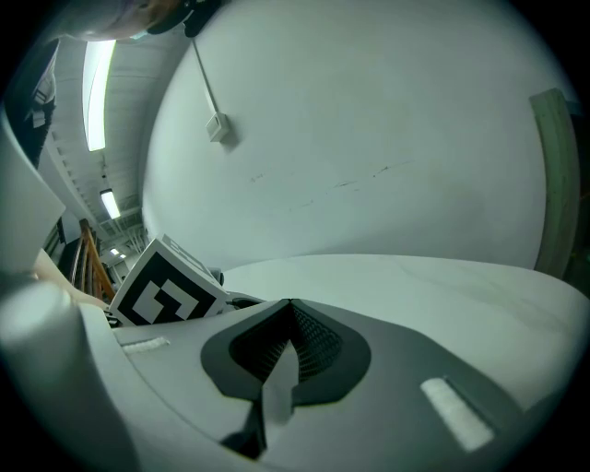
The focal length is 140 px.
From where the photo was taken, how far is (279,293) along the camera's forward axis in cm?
32.6

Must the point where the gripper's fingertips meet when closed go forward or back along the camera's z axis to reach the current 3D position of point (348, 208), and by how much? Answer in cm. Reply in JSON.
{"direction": "forward", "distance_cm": 24.3}

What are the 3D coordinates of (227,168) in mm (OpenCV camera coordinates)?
(-259, -261, 485)

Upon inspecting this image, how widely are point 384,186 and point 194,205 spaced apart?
890 mm

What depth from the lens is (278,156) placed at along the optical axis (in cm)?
37.8

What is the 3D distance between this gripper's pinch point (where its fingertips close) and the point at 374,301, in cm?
17.1

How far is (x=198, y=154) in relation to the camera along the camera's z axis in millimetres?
533

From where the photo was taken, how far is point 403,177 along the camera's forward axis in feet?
0.843

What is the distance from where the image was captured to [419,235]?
281mm

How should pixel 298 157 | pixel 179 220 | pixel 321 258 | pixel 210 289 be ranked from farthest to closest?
pixel 179 220 → pixel 321 258 → pixel 298 157 → pixel 210 289

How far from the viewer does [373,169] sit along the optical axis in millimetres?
283

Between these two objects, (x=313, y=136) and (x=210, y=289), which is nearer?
(x=210, y=289)

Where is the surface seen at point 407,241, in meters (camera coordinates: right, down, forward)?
(0.296, 0.016, 0.301)

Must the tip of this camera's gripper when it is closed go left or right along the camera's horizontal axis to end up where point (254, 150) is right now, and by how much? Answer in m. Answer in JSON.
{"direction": "left", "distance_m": 0.118}

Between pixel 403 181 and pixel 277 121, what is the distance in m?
0.366

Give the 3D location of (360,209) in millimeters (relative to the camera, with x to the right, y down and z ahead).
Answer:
(174, -65, 335)

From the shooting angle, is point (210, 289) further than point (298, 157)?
No

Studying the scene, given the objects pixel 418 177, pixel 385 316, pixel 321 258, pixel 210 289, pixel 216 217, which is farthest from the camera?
pixel 216 217

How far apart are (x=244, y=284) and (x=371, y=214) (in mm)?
445

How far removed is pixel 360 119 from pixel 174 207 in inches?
49.46

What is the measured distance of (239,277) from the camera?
20.88 inches

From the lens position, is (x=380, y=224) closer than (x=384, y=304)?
No

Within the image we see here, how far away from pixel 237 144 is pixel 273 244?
1.287 feet

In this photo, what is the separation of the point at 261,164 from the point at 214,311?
1.432 ft

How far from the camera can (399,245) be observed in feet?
1.037

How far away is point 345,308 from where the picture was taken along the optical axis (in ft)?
0.684

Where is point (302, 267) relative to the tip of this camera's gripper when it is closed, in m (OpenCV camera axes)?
(0.035, 0.044, 0.297)
